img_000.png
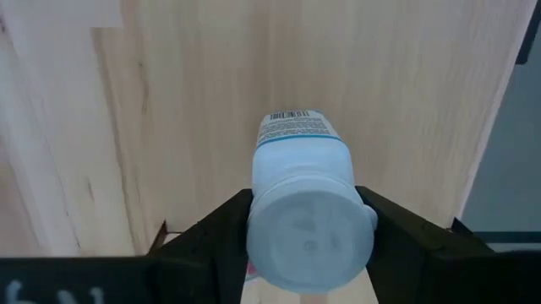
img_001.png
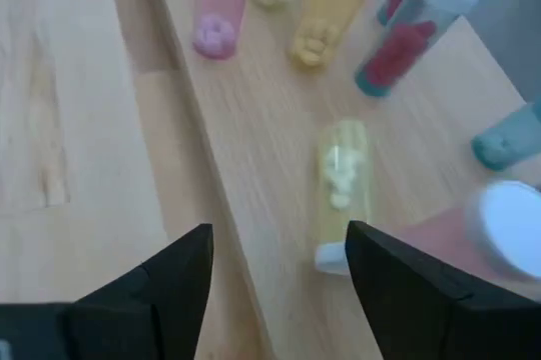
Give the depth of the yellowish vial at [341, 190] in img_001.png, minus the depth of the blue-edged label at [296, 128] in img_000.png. 4.1 cm
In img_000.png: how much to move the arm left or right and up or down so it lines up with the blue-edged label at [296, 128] left by 0.2 cm; up by 2.7 cm
